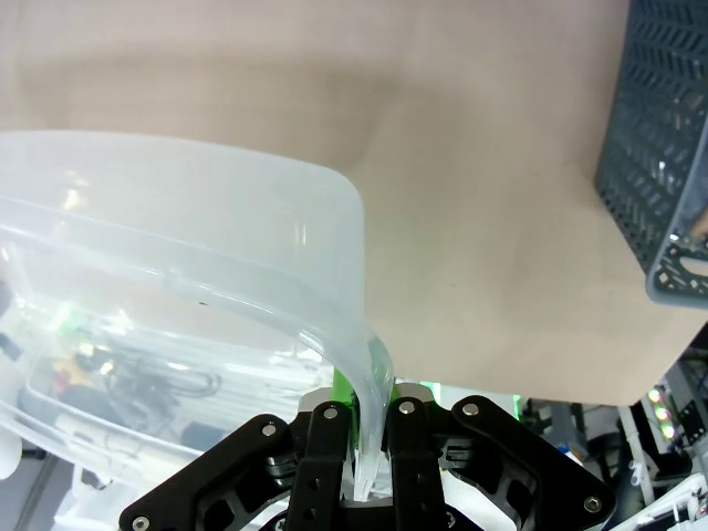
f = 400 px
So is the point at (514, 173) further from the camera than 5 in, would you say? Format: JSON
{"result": true}
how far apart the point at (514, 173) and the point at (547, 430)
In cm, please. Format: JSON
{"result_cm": 165.5}
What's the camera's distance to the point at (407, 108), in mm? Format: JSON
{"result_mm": 274}
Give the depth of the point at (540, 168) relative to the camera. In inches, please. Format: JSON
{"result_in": 11.4}
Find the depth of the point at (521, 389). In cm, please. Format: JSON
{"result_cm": 45.4}
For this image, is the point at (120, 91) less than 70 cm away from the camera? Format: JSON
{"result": true}
